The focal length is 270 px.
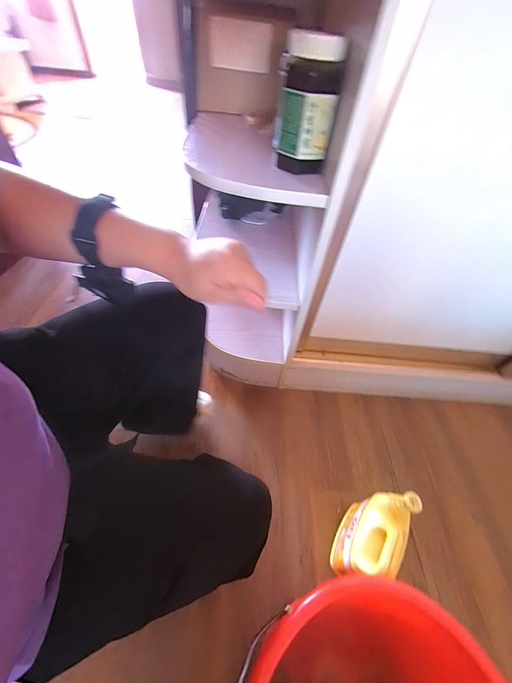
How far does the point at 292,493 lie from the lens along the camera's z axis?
654 mm

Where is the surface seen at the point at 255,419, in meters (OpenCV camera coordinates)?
(-0.002, 0.220, 0.763)

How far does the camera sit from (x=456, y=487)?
0.711 meters

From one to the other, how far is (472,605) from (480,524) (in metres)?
0.171

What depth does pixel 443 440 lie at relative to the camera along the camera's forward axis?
77.0cm

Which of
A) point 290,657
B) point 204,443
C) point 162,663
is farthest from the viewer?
point 204,443

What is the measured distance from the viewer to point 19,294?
3.191 feet

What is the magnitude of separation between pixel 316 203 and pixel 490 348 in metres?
0.669

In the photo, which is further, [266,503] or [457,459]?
[457,459]

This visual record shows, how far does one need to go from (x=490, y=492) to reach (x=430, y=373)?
33.7 centimetres

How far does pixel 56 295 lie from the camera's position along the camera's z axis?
1.016 m

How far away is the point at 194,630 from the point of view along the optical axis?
1.655 ft

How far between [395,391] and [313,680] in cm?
65.3

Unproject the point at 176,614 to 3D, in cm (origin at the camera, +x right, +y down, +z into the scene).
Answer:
(-15.5, 53.5, 52.5)

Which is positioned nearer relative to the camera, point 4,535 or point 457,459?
point 4,535

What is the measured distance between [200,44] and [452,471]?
1.172m

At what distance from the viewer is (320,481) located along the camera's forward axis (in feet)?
2.237

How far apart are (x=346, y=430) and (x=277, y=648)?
0.522 metres

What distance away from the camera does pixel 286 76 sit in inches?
16.76

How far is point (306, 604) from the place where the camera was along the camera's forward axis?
0.334 meters

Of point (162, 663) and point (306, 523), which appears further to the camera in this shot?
point (306, 523)

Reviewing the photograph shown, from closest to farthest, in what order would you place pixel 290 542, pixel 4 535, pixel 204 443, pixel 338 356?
pixel 4 535 → pixel 290 542 → pixel 204 443 → pixel 338 356

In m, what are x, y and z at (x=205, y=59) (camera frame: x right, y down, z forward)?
(-0.108, -0.602, 0.572)
